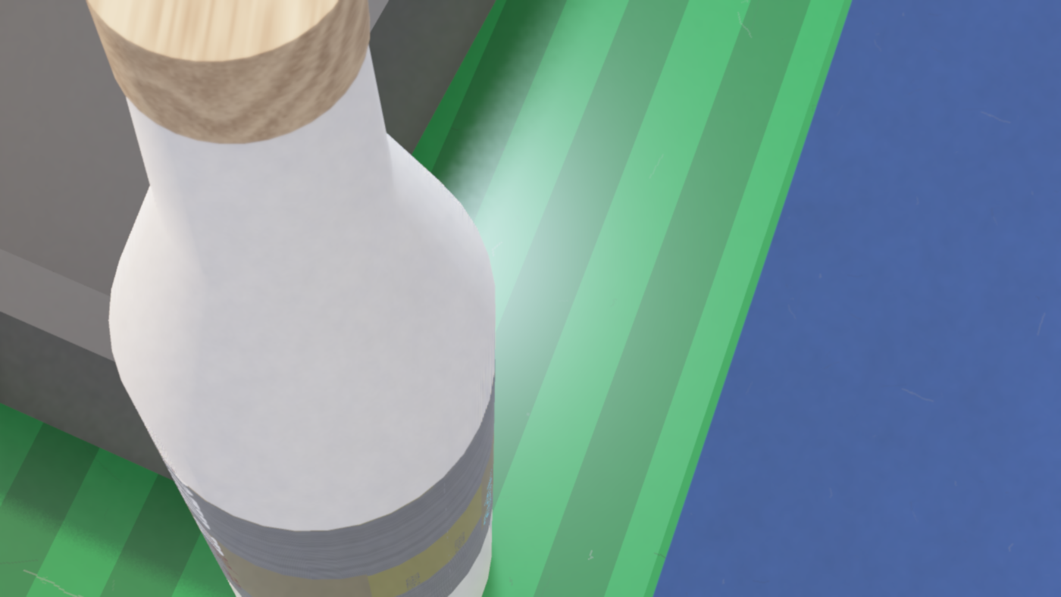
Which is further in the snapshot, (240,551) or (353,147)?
(240,551)

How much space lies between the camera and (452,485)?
28.3 cm

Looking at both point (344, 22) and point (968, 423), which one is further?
point (968, 423)

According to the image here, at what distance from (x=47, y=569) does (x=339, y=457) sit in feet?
0.54

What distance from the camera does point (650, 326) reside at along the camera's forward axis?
1.352 feet

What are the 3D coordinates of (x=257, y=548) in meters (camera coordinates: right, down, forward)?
(-0.046, 0.042, 0.285)

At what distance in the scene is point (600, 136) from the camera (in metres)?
0.43

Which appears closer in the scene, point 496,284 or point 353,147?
point 353,147

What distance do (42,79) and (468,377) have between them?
224mm

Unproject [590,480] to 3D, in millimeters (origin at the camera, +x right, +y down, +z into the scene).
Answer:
(14, 43, 395)

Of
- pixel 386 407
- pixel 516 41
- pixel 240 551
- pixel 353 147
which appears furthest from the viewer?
pixel 516 41

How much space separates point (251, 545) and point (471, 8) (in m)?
0.19

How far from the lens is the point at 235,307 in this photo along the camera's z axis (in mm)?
222

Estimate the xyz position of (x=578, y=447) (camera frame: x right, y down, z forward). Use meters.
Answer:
(0.011, 0.035, 0.399)

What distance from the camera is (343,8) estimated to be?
6.94 inches

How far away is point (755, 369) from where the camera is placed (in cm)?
129.5

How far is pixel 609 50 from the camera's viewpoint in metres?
0.45

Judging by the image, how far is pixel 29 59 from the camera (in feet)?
1.43

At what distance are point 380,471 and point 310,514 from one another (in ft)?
0.06

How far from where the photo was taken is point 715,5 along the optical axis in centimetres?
45.1

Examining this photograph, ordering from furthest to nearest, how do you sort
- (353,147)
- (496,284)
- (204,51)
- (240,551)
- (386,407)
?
(496,284), (240,551), (386,407), (353,147), (204,51)

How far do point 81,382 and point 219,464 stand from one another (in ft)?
0.37

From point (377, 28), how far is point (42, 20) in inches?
4.93
